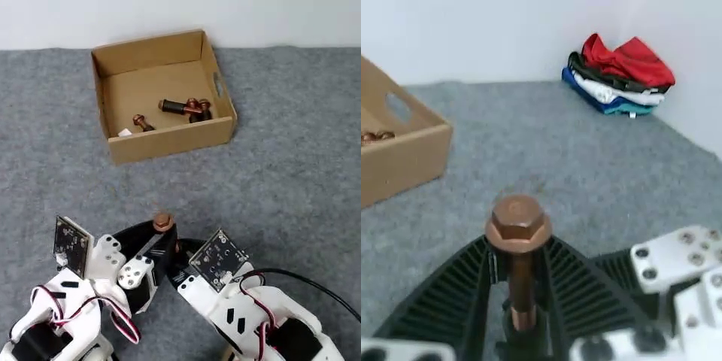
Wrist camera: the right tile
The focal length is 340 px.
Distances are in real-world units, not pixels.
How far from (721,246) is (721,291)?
0.03 metres

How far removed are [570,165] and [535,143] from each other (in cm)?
6.2

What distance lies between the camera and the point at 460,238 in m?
0.32

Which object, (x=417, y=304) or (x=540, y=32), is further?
(x=540, y=32)

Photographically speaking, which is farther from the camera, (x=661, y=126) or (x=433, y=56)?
(x=661, y=126)

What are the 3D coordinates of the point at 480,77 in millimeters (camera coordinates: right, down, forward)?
(-107, -183, 602)

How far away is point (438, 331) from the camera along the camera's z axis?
8.2cm

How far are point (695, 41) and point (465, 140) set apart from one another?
491 mm

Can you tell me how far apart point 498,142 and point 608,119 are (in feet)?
0.89

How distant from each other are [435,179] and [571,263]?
295 millimetres

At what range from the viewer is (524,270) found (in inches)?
4.70

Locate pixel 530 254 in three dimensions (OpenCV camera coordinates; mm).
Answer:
(-4, 26, 117)

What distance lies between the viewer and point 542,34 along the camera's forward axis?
62.9 centimetres

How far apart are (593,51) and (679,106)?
0.21 m

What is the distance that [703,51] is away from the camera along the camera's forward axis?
0.65 metres

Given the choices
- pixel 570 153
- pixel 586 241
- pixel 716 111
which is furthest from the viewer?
pixel 716 111

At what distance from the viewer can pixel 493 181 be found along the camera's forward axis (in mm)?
402

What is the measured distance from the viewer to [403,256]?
28.7 centimetres

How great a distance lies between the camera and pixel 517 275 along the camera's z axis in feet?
0.40

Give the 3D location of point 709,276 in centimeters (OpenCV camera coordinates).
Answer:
(5.5, 3.1, 11.3)

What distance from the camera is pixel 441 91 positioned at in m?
0.53

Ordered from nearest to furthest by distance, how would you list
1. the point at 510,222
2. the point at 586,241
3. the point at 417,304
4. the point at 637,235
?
the point at 417,304
the point at 510,222
the point at 586,241
the point at 637,235

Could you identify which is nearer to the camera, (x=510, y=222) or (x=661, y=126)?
(x=510, y=222)
